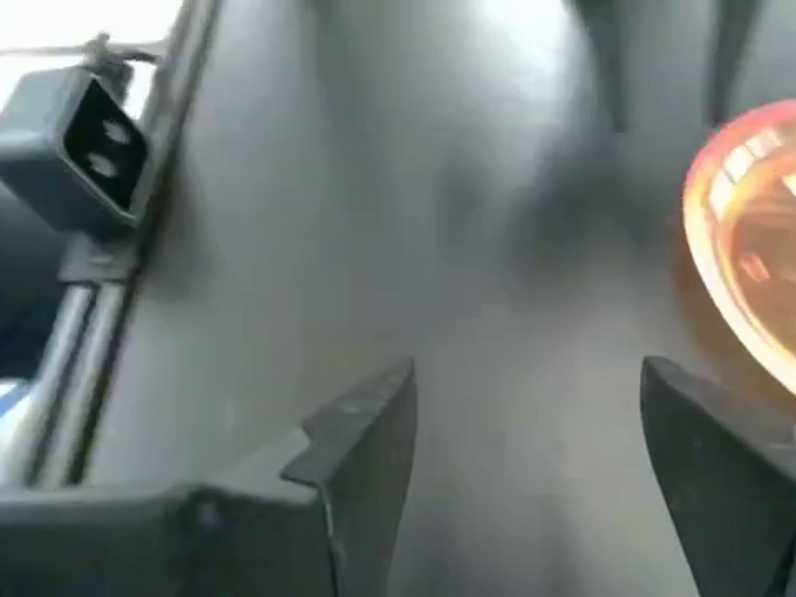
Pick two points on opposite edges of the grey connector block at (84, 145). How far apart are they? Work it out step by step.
Actual size ≈ 4.8 cm
Edges: (32, 205), (120, 105)
Size in the image = √((120 - 32)² + (205 - 105)²) = 133 px
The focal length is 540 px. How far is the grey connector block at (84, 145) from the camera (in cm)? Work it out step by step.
Depth = focal length × actual size / size in the image = 540 × 4.8 / 133 = 19.5 cm
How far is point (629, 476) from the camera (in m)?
0.171
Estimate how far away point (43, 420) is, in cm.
18.2
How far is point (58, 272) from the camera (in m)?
0.209
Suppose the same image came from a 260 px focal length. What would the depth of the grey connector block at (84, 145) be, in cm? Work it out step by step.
Depth = focal length × actual size / size in the image = 260 × 4.8 / 133 = 9.4 cm
